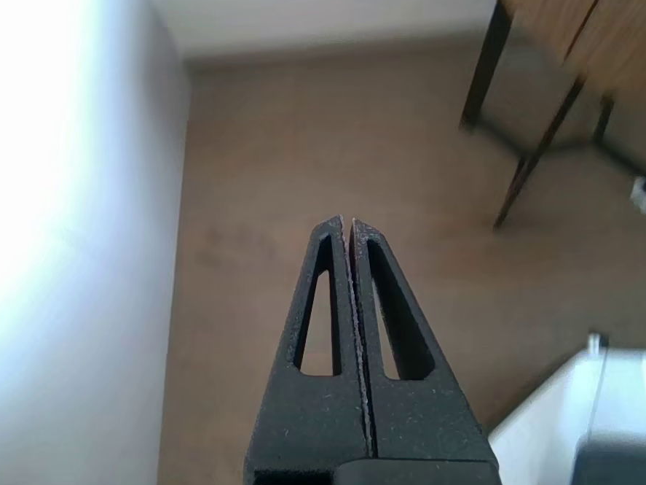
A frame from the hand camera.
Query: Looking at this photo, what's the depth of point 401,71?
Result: Close to 101.2cm.
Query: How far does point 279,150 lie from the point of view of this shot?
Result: Roughly 98.3cm.
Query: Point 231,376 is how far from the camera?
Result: I'd estimate 83.5cm.
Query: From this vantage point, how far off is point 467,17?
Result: Its depth is about 94.0cm.
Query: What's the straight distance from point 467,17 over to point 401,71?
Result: Close to 15.9cm.
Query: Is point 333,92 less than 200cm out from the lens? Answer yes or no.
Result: Yes.
